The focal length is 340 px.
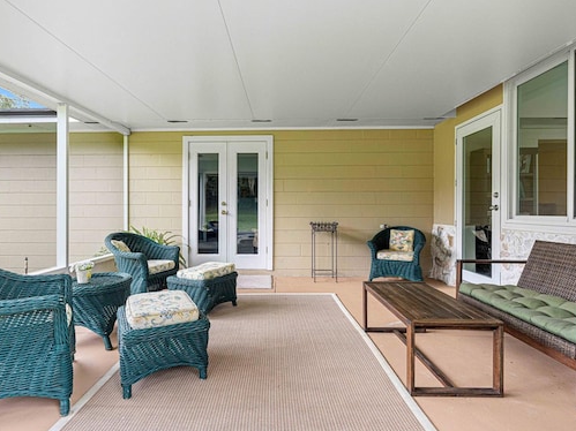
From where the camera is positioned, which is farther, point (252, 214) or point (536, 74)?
point (252, 214)

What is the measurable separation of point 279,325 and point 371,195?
10.2ft

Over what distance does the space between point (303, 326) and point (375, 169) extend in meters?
3.26

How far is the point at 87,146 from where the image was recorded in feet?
17.4

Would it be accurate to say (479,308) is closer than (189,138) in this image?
Yes

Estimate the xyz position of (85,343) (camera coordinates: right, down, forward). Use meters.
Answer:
(-1.67, 1.06, 2.77)

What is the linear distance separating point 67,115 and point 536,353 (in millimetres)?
5157

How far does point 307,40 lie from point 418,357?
2.50 metres

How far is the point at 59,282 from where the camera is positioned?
215cm

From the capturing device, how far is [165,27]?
7.75 feet

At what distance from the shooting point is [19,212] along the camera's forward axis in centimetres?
452

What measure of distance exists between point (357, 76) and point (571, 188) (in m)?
2.10

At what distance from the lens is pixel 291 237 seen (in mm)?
5626

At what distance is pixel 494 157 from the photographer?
13.3 ft

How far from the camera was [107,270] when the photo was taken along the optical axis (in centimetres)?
503

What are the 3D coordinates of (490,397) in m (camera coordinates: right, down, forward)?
(1.17, 1.05, 2.09)

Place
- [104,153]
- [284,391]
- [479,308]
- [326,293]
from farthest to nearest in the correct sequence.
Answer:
[104,153]
[326,293]
[479,308]
[284,391]

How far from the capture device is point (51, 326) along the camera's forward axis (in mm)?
1768

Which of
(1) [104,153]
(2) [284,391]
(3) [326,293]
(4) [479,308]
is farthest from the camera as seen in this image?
(1) [104,153]

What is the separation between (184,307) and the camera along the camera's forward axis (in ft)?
7.16

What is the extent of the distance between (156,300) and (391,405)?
62.1 inches

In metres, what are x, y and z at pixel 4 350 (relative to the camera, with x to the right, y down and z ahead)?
(-1.44, 0.69, 1.67)
